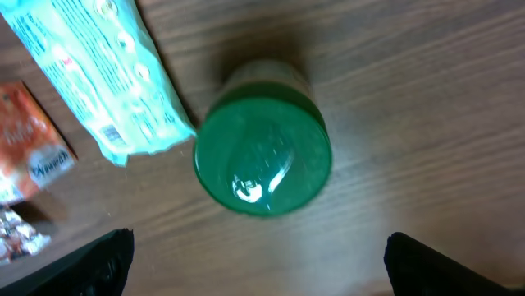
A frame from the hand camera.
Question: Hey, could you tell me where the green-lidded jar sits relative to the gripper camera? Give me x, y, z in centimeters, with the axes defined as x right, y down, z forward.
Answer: (0.2, 0.2, 12.2)

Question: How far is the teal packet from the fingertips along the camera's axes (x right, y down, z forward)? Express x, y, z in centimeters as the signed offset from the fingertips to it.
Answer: (-10.6, -10.1, 6.5)

